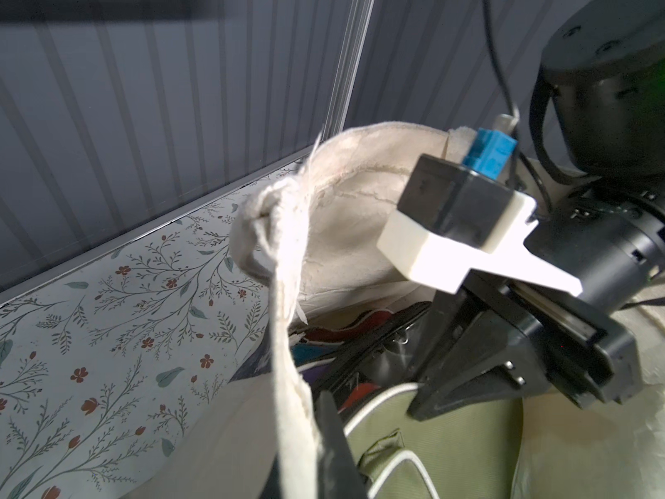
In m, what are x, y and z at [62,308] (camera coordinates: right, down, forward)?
(-0.364, 0.075, 0.348)

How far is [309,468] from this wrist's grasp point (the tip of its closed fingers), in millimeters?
33

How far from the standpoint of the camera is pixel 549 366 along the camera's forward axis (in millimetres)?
159

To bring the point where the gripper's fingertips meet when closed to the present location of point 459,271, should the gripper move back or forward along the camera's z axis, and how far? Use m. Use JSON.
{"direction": "forward", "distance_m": 0.022}

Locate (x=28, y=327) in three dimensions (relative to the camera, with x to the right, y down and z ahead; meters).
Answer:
(-0.387, 0.092, 0.324)

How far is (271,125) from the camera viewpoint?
61.4 cm

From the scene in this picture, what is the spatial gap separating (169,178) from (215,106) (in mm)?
143

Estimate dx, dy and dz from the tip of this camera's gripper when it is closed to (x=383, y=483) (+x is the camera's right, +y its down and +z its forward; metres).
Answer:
(0.038, 0.085, 0.081)

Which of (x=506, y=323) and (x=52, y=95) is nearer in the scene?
(x=506, y=323)

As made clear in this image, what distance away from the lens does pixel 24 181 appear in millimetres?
313

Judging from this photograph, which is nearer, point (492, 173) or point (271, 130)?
point (492, 173)

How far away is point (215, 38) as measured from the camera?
40.9 cm

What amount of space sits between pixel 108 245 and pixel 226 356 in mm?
268

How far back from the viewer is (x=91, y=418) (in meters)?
0.289

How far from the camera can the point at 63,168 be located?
338 mm

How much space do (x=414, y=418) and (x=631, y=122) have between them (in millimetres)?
177

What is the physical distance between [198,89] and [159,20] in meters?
0.097

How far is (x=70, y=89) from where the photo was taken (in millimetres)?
304

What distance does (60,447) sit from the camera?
0.268 m

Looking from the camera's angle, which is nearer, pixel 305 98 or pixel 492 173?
pixel 492 173

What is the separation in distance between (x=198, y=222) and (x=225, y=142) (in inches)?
6.29

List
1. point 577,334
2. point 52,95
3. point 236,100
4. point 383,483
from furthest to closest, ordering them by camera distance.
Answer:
point 236,100
point 52,95
point 383,483
point 577,334

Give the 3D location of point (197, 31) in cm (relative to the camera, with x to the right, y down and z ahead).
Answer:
(-19.4, -29.1, 38.3)

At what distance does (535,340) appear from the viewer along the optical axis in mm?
147

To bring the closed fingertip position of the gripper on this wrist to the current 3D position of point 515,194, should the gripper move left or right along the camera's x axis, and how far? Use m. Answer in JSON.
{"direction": "right", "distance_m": 0.074}

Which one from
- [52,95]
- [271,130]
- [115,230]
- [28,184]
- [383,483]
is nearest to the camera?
[383,483]

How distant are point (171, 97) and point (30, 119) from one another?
0.169m
